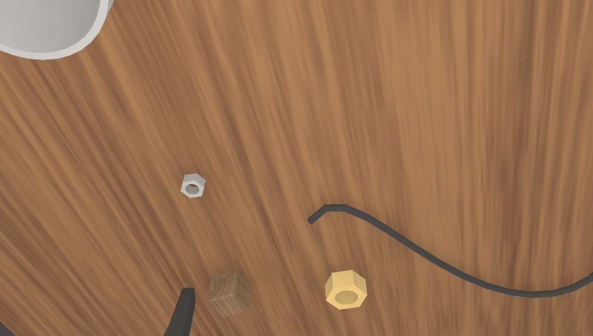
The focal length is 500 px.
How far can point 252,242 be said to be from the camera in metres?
0.419

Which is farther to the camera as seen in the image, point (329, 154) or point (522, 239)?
point (522, 239)

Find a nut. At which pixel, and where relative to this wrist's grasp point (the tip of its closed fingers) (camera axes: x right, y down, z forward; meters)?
[193, 190], offset (-0.107, -0.017, 0.252)

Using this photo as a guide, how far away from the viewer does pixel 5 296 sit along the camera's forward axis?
0.466 meters

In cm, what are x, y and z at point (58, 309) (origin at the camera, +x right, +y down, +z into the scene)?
(-22.9, 13.6, 47.8)

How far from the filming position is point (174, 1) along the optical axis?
28.9cm

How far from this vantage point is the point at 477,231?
411 millimetres

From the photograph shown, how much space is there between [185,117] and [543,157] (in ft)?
0.849

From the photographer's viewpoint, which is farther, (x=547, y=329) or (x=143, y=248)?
(x=547, y=329)

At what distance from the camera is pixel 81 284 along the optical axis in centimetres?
45.5

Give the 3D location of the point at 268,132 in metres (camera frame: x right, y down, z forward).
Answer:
(-0.019, -0.025, 0.348)

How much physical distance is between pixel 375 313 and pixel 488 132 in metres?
0.221

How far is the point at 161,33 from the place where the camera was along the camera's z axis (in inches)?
11.89

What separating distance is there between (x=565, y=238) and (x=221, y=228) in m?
0.287

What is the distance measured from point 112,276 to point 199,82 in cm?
22.2

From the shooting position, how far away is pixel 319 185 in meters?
0.379

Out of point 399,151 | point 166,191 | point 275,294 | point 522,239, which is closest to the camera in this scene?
point 399,151

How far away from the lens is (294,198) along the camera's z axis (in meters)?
0.387
